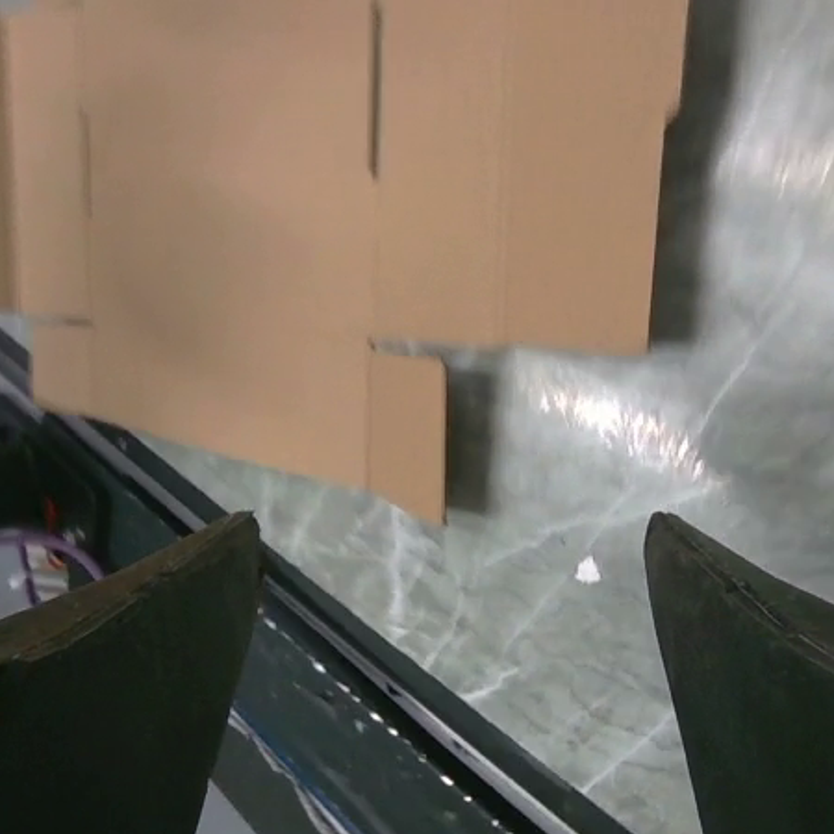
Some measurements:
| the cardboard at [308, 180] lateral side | Left |
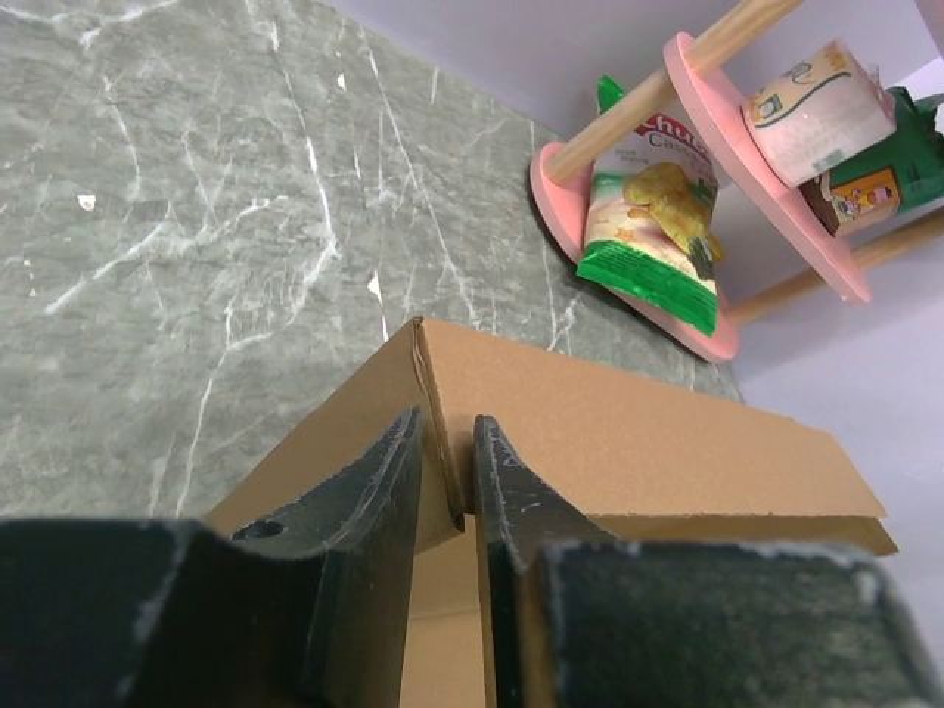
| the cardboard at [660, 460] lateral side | Right |
